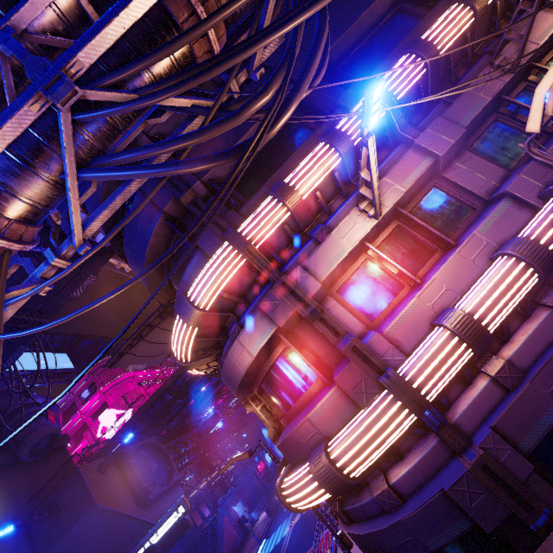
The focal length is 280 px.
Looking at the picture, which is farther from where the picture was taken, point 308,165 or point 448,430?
point 308,165

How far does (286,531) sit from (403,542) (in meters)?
24.5

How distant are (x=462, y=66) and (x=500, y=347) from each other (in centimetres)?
752

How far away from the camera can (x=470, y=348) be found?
16.3ft

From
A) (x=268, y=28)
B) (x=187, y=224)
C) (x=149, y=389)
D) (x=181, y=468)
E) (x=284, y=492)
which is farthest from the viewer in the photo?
(x=149, y=389)

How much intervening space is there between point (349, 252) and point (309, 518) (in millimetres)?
23753

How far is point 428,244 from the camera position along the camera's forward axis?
6703 mm

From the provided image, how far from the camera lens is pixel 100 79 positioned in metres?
4.18

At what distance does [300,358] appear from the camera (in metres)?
6.78

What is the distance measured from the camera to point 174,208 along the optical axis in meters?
7.87

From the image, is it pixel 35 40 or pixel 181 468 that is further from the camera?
pixel 181 468

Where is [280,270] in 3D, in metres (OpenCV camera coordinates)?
(0.10, -0.17, 7.18)

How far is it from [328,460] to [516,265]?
5.02 meters

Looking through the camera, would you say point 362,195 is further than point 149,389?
No

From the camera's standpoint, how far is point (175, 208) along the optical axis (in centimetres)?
790

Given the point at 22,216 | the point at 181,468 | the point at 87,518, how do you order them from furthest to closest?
1. the point at 181,468
2. the point at 87,518
3. the point at 22,216

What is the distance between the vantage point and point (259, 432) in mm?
64188

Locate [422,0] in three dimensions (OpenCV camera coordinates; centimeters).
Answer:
(453, -859, 860)

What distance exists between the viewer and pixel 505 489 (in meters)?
4.42

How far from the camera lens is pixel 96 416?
49.1m

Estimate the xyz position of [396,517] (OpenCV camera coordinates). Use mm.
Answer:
(2272, 4569, 5250)

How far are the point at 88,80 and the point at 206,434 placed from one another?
38.8 m

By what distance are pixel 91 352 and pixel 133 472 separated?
1593 inches
